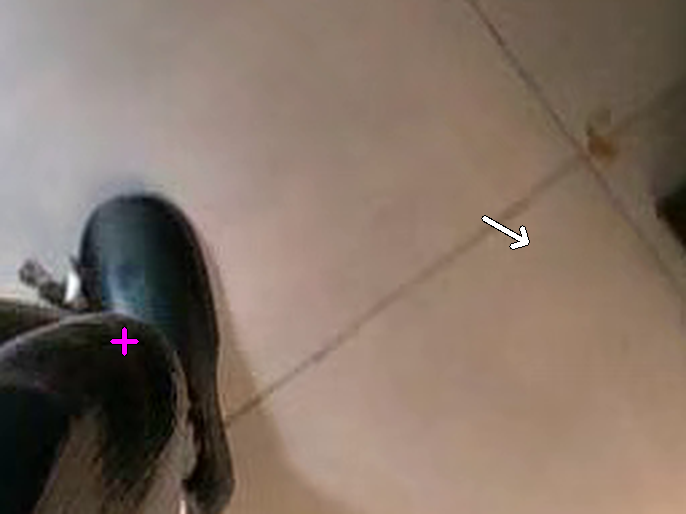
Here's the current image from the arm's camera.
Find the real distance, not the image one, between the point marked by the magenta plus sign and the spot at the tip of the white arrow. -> 55.7 centimeters
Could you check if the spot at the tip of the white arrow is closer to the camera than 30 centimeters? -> no
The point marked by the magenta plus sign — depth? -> 9.8 centimeters
